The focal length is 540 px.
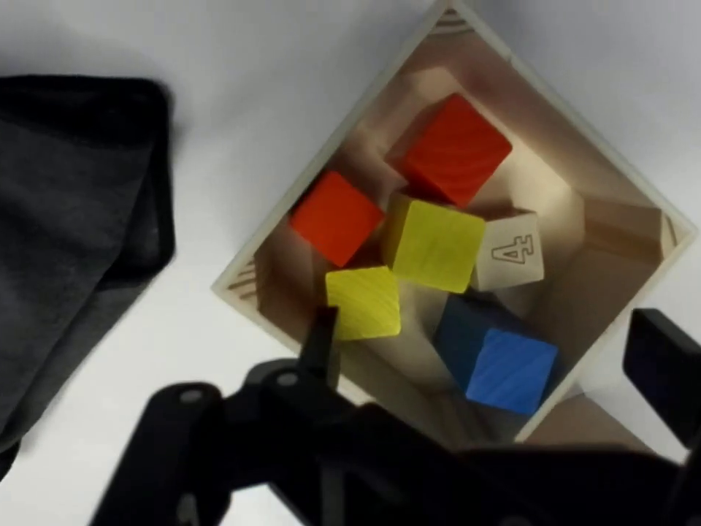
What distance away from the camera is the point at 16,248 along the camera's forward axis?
198 millimetres

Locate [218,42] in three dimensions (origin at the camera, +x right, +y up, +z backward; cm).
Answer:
(-5.7, 9.6, -23.7)

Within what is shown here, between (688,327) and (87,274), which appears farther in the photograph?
(688,327)

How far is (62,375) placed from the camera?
0.241 meters

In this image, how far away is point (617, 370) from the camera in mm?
273

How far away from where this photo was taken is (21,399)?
0.741 ft

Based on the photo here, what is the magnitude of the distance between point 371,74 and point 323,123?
0.031 metres

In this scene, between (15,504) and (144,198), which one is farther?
(15,504)

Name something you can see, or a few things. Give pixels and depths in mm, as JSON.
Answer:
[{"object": "low wooden tray", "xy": [598, 142], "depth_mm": 194}]

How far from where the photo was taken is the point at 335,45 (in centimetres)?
24.0

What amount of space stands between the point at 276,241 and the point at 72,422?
0.417 ft

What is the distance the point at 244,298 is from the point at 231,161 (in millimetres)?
78

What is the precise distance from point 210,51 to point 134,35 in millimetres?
32

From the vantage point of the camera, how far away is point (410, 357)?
26.3cm

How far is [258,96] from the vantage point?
241 millimetres

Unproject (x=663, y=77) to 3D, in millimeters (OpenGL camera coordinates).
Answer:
(150, 89, -250)

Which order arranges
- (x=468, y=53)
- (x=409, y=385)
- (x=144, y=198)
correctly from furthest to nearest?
(x=409, y=385), (x=144, y=198), (x=468, y=53)

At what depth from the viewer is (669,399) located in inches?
5.20
